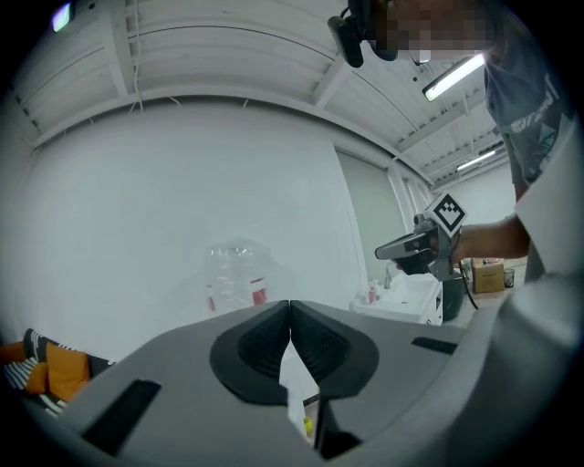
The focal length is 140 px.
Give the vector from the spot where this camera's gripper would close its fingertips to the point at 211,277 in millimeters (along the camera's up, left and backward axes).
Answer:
(-103, 290, -325)

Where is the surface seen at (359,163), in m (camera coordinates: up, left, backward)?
(0.968, -0.950, -1.667)

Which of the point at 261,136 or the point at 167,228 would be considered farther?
the point at 261,136

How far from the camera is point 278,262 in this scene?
30.97 inches

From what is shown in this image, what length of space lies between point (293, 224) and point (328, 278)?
0.43m

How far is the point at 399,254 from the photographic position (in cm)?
22.5

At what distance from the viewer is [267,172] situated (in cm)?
90.0

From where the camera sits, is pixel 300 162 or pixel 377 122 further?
pixel 377 122

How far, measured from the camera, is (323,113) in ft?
3.75

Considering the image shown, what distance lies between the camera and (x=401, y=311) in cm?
66.9

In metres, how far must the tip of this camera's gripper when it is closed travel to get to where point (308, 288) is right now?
0.77

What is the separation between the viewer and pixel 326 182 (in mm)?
1097

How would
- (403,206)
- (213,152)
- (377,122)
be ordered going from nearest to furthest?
(213,152), (377,122), (403,206)

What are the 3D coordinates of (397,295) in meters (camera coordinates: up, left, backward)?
(-0.539, -0.929, -0.970)

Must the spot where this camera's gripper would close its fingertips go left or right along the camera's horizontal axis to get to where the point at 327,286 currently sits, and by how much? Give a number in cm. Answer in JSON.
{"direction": "right", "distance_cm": 23.2}

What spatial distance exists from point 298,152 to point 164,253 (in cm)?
117.8

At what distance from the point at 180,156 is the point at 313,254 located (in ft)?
3.60

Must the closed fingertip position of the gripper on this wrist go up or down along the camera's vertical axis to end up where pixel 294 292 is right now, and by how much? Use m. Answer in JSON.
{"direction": "down", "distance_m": 0.295}

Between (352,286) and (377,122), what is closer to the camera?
(352,286)

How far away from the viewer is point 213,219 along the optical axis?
0.70 meters

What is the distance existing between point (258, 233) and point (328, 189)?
695 millimetres

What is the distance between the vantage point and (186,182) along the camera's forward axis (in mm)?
676

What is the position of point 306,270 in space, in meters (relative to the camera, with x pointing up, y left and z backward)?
(-0.231, -0.094, -0.841)

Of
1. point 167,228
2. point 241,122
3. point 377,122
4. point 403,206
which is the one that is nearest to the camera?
point 167,228

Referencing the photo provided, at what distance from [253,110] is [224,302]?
150.5cm

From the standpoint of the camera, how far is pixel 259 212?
32.03 inches

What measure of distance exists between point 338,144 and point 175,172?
1697 millimetres
